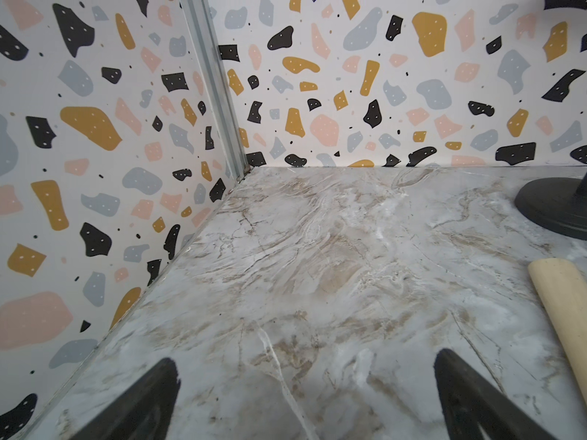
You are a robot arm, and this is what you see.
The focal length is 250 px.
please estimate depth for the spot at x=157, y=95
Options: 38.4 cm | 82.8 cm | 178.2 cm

38.4 cm

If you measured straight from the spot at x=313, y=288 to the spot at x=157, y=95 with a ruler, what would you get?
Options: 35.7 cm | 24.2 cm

35.7 cm

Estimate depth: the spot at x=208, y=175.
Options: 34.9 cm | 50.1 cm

50.1 cm

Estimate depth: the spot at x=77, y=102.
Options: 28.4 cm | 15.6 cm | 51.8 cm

28.4 cm

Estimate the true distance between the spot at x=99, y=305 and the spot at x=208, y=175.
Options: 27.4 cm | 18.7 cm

27.4 cm

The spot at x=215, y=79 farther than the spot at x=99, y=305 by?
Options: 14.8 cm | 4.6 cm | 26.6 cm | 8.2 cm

14.8 cm

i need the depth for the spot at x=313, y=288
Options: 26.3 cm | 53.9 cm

26.3 cm

